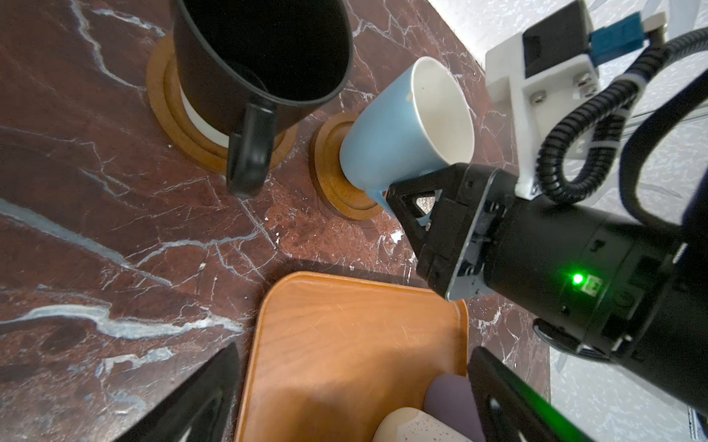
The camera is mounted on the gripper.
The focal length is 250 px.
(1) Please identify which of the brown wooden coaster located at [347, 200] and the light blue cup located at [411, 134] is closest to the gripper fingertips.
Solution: The light blue cup.
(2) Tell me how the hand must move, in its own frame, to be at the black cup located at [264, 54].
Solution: Left: 64 mm, up: 108 mm and forward: 159 mm.
